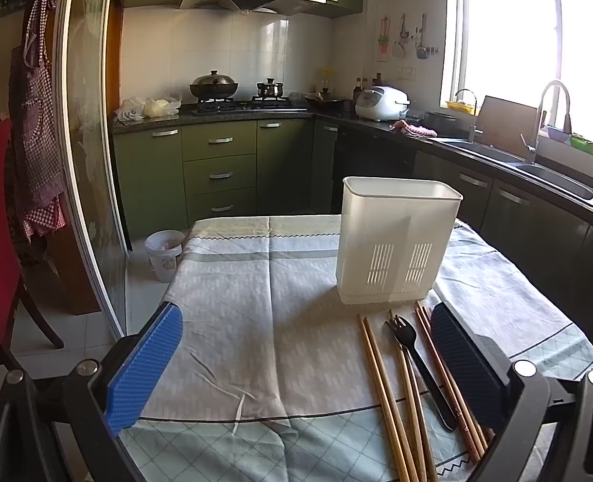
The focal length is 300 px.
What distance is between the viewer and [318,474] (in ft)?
0.634

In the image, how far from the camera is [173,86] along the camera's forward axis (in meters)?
1.802

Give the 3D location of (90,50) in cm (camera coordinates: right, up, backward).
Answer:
(-85.3, 75.1, -81.2)

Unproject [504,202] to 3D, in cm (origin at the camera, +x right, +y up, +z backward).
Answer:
(72.9, 12.5, -86.4)

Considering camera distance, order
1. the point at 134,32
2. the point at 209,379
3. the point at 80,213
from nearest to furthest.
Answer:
the point at 209,379 → the point at 80,213 → the point at 134,32

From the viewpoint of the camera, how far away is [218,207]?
187.4cm

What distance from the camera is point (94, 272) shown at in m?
0.776

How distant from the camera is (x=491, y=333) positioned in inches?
12.89

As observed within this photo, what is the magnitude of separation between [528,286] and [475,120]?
130.8cm

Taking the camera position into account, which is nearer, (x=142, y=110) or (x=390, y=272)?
(x=390, y=272)

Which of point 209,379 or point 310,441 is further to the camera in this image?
point 209,379

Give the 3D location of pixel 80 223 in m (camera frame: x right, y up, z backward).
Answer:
(-0.621, 0.039, -0.697)

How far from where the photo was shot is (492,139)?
124.3 cm

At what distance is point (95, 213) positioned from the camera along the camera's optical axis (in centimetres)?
94.8

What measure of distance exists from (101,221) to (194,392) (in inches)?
42.61

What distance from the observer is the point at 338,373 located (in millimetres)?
294

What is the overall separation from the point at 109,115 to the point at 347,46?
185.1 cm

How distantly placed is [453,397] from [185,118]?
1.742 m

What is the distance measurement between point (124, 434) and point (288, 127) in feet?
6.038

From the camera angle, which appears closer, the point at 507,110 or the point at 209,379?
the point at 209,379

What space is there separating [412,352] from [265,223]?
372mm

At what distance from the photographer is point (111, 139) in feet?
4.571

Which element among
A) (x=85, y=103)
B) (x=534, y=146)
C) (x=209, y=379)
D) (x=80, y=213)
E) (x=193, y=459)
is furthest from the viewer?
(x=534, y=146)
